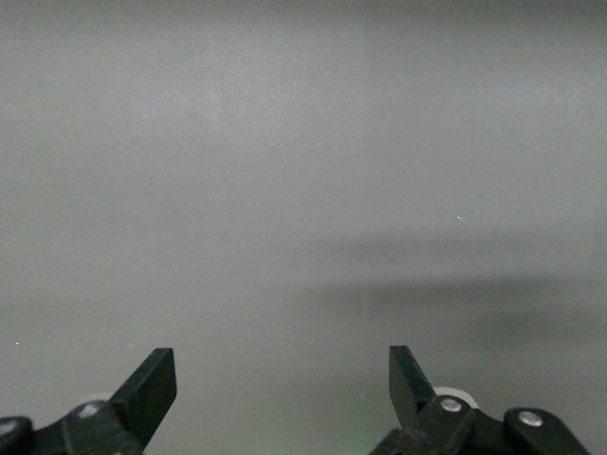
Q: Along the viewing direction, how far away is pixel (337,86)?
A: ~50.2 cm
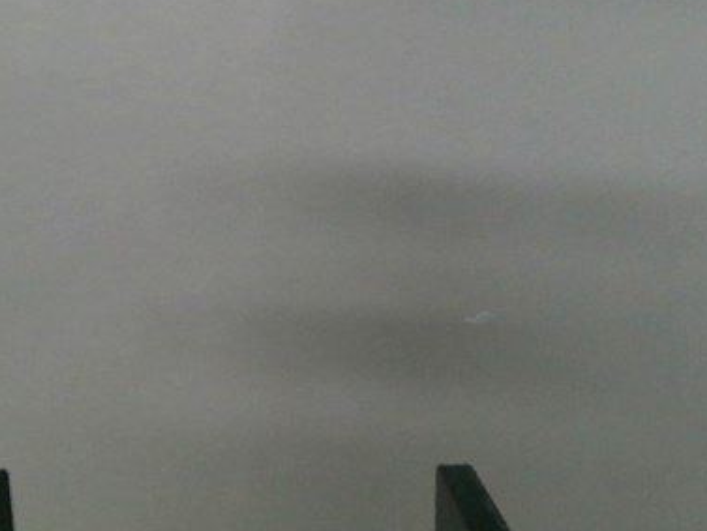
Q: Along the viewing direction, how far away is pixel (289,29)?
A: ~38.3 cm
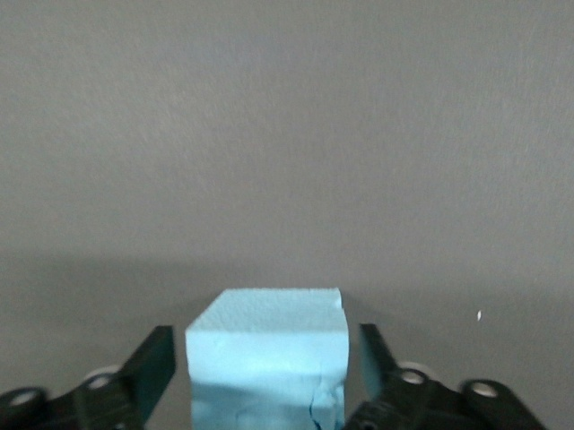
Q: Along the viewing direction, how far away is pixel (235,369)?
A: ~12.9 cm
